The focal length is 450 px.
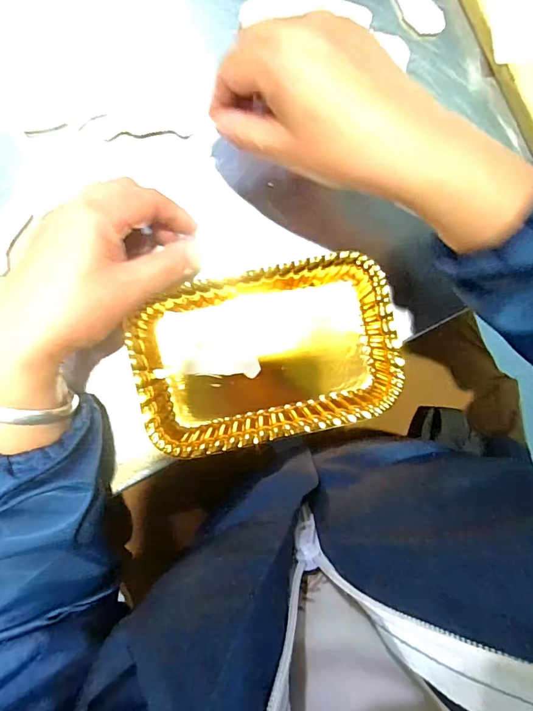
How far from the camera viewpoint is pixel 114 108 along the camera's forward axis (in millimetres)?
332

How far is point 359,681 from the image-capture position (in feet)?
0.55

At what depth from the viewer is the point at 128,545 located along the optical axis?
0.39m

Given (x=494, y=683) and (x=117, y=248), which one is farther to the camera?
(x=117, y=248)

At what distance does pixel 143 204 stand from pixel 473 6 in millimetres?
302

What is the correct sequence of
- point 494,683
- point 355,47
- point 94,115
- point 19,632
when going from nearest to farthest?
1. point 494,683
2. point 355,47
3. point 19,632
4. point 94,115

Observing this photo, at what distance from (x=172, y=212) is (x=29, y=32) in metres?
0.19

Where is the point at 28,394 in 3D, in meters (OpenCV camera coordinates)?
(-0.128, 0.021, 0.242)

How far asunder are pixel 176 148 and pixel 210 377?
0.576ft

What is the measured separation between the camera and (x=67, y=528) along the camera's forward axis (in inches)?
10.00

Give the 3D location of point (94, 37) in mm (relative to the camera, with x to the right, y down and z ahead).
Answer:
(-128, -237, 335)

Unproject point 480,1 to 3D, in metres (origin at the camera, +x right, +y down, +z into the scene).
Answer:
(0.166, -0.274, 0.349)

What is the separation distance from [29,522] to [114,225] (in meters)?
0.17

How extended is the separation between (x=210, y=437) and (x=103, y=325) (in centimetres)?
11.9

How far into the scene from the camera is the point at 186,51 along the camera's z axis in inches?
13.46

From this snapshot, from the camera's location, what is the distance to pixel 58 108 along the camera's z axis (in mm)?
333

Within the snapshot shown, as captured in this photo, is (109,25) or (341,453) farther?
(109,25)

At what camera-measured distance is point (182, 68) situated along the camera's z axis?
1.115 ft

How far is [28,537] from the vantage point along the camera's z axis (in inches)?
9.77

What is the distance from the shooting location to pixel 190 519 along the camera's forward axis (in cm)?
38.8

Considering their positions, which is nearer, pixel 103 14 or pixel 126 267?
pixel 126 267

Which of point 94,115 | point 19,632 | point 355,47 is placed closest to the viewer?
point 355,47

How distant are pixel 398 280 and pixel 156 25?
0.979ft
